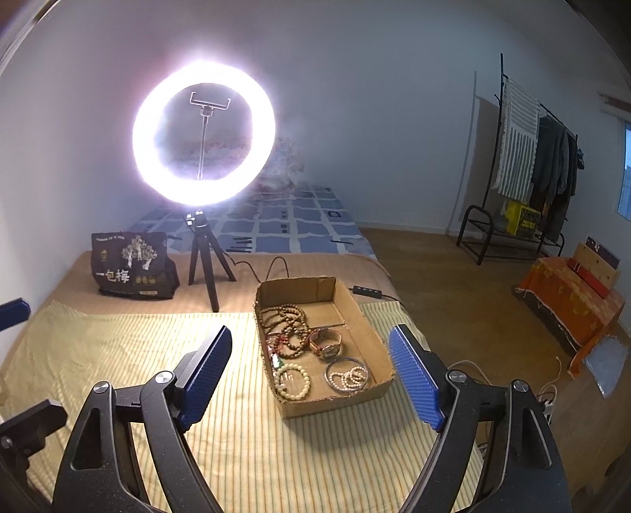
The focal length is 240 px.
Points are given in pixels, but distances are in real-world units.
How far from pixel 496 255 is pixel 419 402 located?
2195 mm

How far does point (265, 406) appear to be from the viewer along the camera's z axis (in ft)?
0.993

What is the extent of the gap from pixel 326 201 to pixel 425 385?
1292 millimetres

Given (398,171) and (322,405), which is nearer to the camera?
(322,405)

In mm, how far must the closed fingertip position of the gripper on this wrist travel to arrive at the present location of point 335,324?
342

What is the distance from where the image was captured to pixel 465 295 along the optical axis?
3.745ft

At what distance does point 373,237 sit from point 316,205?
25.61 inches

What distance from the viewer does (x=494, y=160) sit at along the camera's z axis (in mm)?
1262

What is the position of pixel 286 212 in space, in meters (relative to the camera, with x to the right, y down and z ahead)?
(-0.110, -0.223, 1.078)

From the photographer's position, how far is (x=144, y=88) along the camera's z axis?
2.346ft

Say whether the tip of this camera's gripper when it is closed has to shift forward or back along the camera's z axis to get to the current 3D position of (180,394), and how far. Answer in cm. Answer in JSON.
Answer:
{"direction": "back", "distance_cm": 6.4}

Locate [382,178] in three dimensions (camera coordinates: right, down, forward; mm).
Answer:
(543, -636, 1704)

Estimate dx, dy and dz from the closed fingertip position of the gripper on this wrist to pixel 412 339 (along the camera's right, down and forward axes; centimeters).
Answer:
(4.4, -0.2, -3.1)

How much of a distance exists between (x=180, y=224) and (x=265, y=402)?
0.815 metres

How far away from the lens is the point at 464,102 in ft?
4.488

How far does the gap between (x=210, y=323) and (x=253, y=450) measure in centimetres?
26.2

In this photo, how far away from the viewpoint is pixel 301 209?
115.4cm

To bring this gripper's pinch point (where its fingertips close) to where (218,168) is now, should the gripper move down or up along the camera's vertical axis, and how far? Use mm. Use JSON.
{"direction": "up", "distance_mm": 208}

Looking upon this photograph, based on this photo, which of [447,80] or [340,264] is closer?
[340,264]

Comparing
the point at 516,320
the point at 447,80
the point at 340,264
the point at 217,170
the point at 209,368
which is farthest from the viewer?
the point at 447,80

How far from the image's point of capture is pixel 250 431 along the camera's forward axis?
26.4cm

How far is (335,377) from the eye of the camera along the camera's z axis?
1.147ft

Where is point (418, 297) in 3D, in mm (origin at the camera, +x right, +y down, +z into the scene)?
(539, 176, 1118)

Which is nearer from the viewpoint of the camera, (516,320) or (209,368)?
(209,368)

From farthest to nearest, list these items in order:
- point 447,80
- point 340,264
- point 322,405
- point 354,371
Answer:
1. point 447,80
2. point 340,264
3. point 354,371
4. point 322,405

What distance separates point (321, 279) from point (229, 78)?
16.62 inches

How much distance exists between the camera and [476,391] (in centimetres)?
6.0
